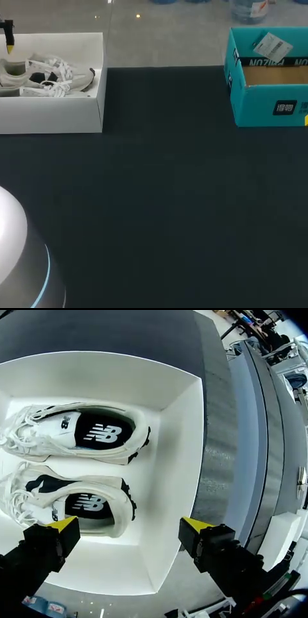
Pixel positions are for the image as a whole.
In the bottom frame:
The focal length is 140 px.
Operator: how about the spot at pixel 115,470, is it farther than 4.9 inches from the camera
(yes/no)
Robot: Yes
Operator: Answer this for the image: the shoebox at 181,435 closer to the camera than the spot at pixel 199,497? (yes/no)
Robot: Yes
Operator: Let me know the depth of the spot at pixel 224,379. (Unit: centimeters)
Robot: 34.7 centimeters
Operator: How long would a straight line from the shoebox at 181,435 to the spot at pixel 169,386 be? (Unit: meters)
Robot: 0.074 meters
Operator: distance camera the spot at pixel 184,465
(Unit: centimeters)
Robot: 17.1 centimeters
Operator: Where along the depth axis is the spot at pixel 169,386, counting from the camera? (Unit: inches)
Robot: 7.0 inches
